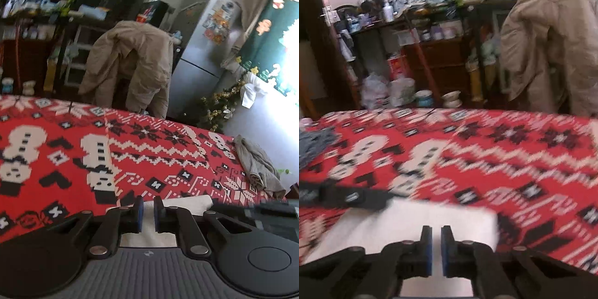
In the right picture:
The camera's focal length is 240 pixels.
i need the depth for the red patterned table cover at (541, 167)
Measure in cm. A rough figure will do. 29 cm
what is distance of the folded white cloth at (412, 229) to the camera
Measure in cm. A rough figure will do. 18 cm
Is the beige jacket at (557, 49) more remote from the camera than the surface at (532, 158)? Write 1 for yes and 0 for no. 1
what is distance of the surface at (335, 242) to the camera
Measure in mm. 178 mm
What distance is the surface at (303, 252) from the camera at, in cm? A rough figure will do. 23 cm
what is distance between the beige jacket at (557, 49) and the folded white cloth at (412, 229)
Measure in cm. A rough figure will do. 96 cm
